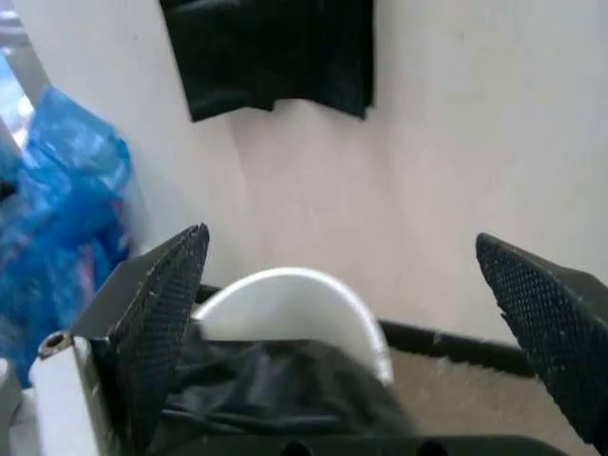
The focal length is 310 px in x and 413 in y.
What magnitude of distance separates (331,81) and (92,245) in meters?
0.586

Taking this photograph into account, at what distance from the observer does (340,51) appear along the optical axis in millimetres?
364

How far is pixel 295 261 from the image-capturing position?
64.2cm

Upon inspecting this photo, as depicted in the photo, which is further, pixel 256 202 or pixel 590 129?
pixel 256 202

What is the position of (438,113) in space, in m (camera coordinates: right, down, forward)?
(0.184, -0.116, 0.412)

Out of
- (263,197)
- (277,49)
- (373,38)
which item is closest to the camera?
(373,38)

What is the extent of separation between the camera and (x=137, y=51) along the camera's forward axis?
0.541 meters

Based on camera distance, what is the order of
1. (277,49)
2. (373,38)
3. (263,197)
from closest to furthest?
(373,38) < (277,49) < (263,197)

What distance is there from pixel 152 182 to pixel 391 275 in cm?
53.3

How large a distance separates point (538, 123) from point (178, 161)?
1.968 feet

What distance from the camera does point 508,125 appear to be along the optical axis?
388 millimetres

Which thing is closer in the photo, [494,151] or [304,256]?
[494,151]

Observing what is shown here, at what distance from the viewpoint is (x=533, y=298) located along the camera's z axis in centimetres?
8.8

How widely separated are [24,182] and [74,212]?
0.098 meters

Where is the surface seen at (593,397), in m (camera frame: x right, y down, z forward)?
(0.070, 0.030, 0.073)

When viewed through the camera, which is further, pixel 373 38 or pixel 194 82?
pixel 194 82

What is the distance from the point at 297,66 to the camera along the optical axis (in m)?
0.441

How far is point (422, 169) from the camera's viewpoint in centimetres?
45.6

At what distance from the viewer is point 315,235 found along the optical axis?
1.934ft

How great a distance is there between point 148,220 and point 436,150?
658 millimetres

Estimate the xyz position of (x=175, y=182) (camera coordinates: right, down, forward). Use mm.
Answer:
(-270, -74, 661)

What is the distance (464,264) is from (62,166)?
0.761 m

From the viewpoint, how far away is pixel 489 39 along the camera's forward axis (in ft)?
1.165
